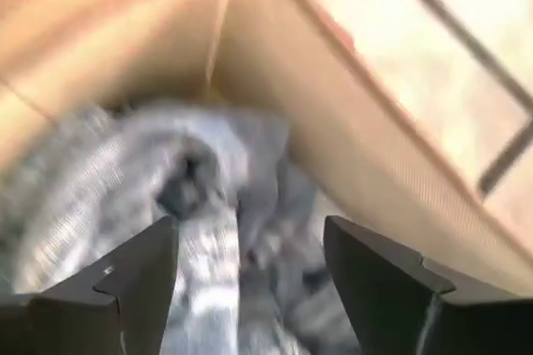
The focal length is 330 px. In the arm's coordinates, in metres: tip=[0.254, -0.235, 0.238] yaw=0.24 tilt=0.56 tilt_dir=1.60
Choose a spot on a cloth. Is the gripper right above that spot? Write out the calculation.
Cloth: at (183, 161)
Going straight down, the gripper lands at: (227, 231)
Error right in the picture ≈ -0.023 m
Error up in the picture ≈ 0.039 m
Picture right, in the arm's axes = (cos(yaw), sin(yaw)) = (cos(0.24), sin(0.24)) = (0.971, 0.238)
Picture up, in the arm's axes = (-sin(yaw), cos(yaw)) = (-0.238, 0.971)
Move = error right × picture right + error up × picture up = -0.023 × (0.971, 0.238) + 0.039 × (-0.238, 0.971) = (-0.032, 0.032) m
Goal = tip + move = (0.254, -0.235) + (-0.032, 0.032) = (0.222, -0.203) m
Distance to move = √((-0.032)² + 0.032²) = 0.045 m
Lined up (within 0.02 m)? 0.045 ≥ 0.02, so no
